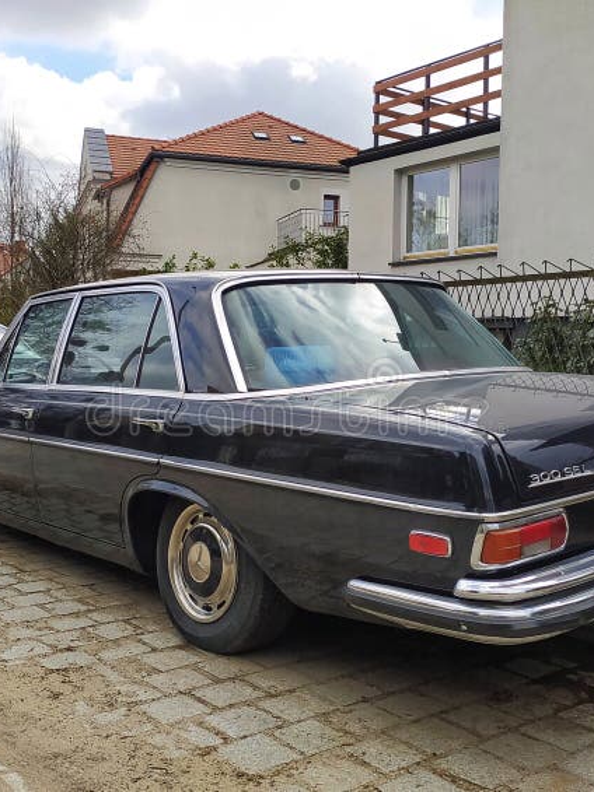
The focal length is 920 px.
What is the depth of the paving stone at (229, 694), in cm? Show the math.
Edge pixels: (193, 693), (264, 694)
Actual size ≈ 26.6 cm
Apparent size = √((264 - 193)² + (694 - 693)²) = 71 px
Distance = focal length × actual size / apparent size = 920 × 26.6 / 71 = 344.7 cm
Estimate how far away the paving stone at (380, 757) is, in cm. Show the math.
Edge pixels: (346, 750), (423, 756)
Actual size ≈ 25.1 cm
Apparent size = √((423 - 346)² + (756 - 750)²) = 77 px
Distance = focal length × actual size / apparent size = 920 × 25.1 / 77 = 299.9 cm
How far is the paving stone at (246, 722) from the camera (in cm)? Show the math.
Edge pixels: (204, 719), (278, 722)
Actual size ≈ 26.0 cm
Apparent size = √((278 - 204)² + (722 - 719)²) = 74 px
Distance = focal length × actual size / apparent size = 920 × 26.0 / 74 = 323.2 cm
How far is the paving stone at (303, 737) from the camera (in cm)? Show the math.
Edge pixels: (274, 734), (339, 743)
Actual size ≈ 22.0 cm
Apparent size = √((339 - 274)² + (743 - 734)²) = 66 px
Distance = focal length × actual size / apparent size = 920 × 22.0 / 66 = 306.7 cm
